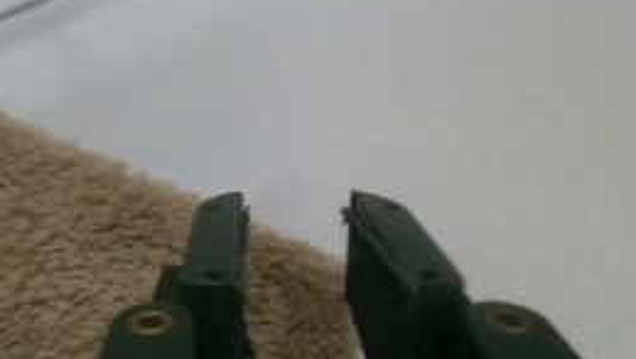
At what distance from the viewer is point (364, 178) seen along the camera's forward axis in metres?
0.16

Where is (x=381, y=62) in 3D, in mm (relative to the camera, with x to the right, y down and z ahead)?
(20, -38, 182)

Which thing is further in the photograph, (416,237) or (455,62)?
(455,62)

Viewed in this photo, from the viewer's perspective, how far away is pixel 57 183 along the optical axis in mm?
117

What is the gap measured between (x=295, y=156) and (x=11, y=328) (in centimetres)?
9.0

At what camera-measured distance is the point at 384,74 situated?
0.588 ft

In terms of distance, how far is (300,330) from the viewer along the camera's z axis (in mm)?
106

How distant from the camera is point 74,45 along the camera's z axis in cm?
16.1

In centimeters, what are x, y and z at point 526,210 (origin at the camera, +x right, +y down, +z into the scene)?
(5.9, 0.9, 16.2)

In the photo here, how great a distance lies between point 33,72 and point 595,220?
0.564 ft

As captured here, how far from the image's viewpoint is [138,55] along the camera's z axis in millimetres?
164

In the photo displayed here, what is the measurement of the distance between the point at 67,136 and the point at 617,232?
0.16m

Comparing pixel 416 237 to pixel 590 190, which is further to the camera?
pixel 590 190

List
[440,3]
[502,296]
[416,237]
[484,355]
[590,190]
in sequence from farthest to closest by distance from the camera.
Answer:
[440,3], [590,190], [502,296], [416,237], [484,355]

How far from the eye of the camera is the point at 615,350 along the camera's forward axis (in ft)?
0.47

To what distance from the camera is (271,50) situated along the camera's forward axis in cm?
17.6

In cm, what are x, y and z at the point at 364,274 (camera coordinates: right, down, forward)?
(0.8, 1.6, 9.2)

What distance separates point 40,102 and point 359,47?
0.340 feet

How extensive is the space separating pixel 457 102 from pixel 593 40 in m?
0.06

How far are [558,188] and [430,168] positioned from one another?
3.8 cm

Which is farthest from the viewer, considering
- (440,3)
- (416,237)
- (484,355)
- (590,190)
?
(440,3)

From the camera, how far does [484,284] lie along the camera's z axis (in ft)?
0.48

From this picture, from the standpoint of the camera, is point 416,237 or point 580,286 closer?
point 416,237
